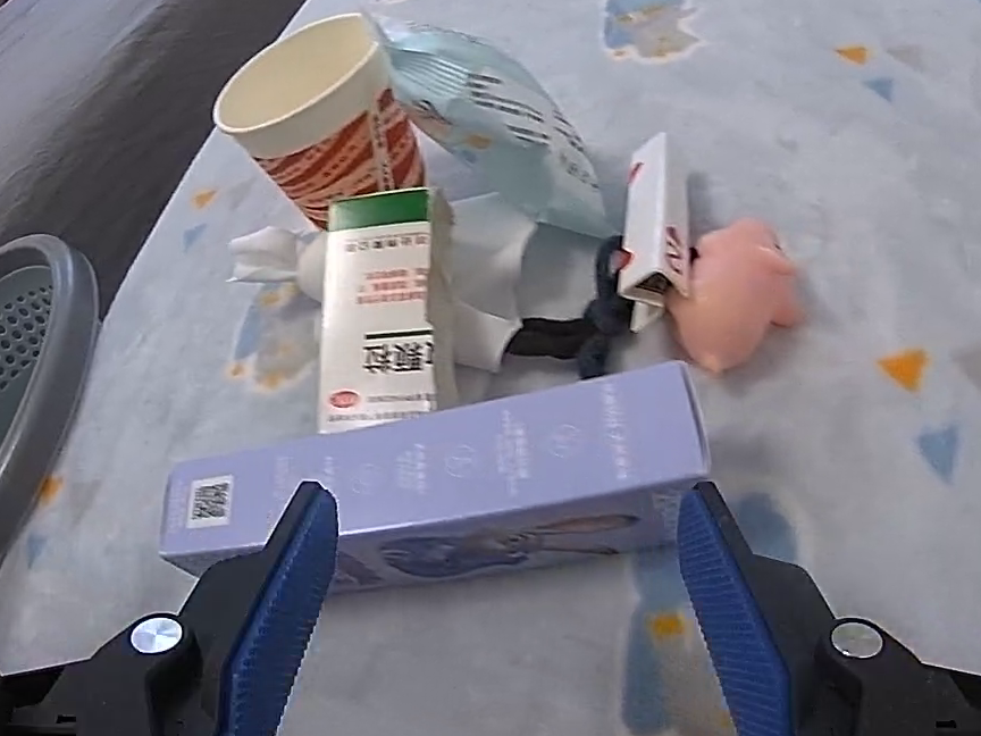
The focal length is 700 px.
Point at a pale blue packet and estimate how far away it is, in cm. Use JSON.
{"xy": [475, 100], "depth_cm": 20.5}
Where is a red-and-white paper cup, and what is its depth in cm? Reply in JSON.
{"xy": [310, 106], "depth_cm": 22.0}
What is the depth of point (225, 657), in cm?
7.4
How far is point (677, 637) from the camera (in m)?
0.17
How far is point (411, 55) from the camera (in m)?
0.20
